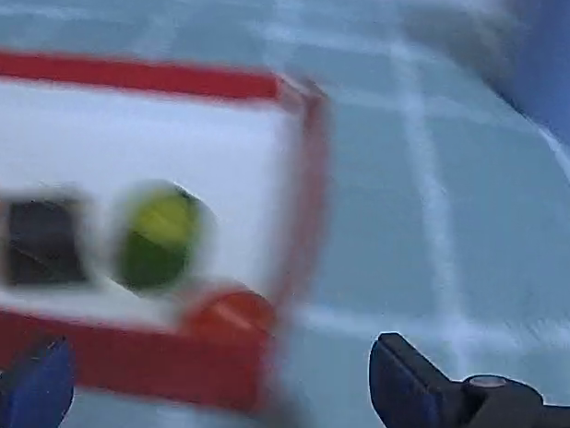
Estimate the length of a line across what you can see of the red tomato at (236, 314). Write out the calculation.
Actual span: about 2.7 cm
Edges: (187, 314), (274, 314)
Span in the image = 274 - 187 = 87 px
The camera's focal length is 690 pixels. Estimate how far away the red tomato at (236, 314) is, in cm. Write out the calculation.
Depth = focal length * actual span / span in the image = 690 * 2.7 / 87 = 21.4 cm
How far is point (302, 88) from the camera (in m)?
0.34
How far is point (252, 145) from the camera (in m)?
0.34
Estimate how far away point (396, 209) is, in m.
0.31
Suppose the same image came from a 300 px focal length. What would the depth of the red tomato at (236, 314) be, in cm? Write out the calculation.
Depth = focal length * actual span / span in the image = 300 * 2.7 / 87 = 9.3 cm
